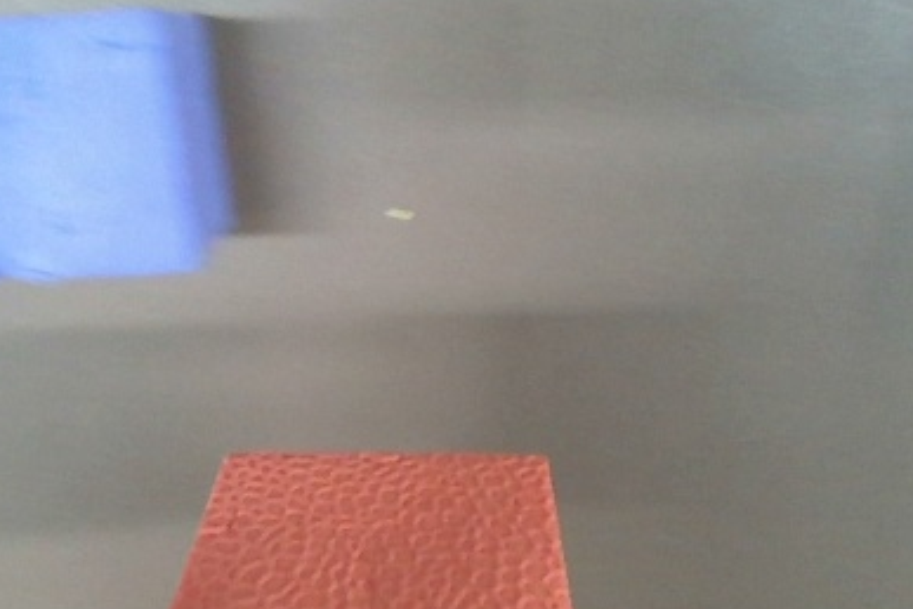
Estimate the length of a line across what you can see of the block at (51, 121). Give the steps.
Real span ≈ 5.7 cm
Edges: (45, 17), (62, 276)
Apparent span = √((62 - 45)² + (276 - 17)²) = 260 px
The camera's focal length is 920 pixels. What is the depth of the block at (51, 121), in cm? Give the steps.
Distance from the camera = focal length × real span / apparent span = 920 × 5.7 / 260 = 20.2 cm
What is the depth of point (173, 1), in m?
0.246
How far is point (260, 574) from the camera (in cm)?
13.7
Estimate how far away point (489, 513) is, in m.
0.154
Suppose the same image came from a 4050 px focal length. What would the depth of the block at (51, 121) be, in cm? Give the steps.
Distance from the camera = focal length × real span / apparent span = 4050 × 5.7 / 260 = 88.8 cm
